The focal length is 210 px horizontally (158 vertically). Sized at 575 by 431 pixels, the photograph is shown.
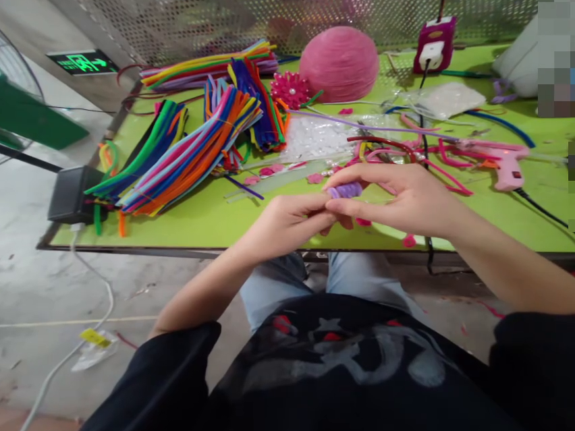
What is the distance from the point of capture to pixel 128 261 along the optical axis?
1296 millimetres

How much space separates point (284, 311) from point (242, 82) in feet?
1.901

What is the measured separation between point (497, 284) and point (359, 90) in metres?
0.474

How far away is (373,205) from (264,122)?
315mm

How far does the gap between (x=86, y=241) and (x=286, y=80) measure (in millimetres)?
522

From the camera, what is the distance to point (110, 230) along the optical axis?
381 millimetres

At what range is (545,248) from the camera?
0.882 feet

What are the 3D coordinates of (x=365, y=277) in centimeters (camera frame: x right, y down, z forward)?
(20.0, 20.6, 52.7)

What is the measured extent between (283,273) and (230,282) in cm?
39.1

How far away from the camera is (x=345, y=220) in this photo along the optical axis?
209mm

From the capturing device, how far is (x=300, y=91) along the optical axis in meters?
0.411

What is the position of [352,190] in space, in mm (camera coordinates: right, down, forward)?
(59, -29, 184)

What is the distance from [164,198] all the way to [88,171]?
17.6cm

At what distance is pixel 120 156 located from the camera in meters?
0.455

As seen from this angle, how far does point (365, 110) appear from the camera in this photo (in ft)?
1.308

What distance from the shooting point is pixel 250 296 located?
0.561m

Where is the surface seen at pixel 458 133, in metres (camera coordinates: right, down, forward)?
(0.312, -0.196, 0.357)

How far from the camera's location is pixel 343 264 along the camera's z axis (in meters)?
0.566
